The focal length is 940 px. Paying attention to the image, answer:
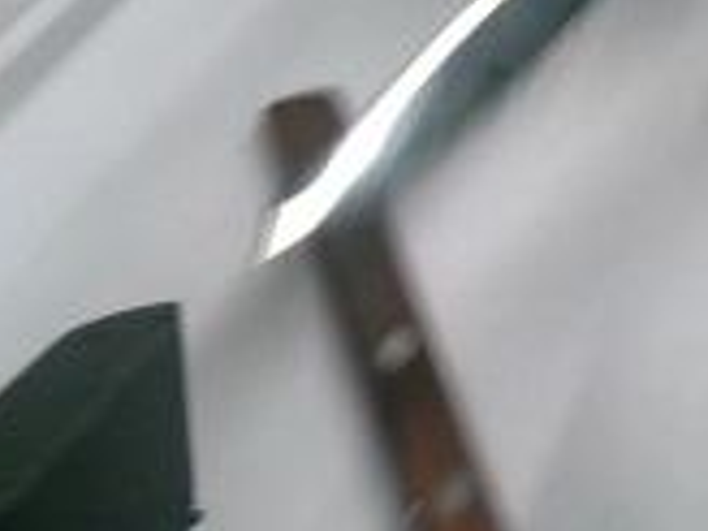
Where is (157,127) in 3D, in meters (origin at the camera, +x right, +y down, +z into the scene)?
(-0.039, -0.028, 0.195)

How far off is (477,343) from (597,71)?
3.07 inches

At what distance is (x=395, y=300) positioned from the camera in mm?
160

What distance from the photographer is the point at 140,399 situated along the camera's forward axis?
0.09m

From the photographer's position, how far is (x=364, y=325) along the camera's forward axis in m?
0.16

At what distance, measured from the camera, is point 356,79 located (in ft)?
0.67

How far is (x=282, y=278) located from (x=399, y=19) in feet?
0.25

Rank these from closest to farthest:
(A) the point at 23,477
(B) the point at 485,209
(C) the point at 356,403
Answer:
(A) the point at 23,477 < (C) the point at 356,403 < (B) the point at 485,209

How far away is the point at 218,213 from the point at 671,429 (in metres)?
0.09

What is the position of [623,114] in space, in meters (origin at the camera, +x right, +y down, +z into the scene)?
(0.059, -0.033, 0.201)

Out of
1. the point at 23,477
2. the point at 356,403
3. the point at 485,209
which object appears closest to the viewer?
the point at 23,477

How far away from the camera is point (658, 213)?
0.18 meters

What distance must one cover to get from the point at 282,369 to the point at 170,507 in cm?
7.3

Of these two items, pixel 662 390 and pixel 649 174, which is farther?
pixel 649 174

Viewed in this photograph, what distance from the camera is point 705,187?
7.46 inches

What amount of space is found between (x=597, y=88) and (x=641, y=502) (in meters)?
0.10

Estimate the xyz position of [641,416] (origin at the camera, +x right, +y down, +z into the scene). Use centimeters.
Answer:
(5.1, 2.7, 16.0)

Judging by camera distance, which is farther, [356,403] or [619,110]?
[619,110]

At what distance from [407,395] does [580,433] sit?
0.106 ft

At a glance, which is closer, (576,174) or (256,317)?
(256,317)

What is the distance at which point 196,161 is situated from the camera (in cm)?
19.0

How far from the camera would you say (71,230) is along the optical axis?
0.590 ft

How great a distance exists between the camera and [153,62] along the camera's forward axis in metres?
0.20
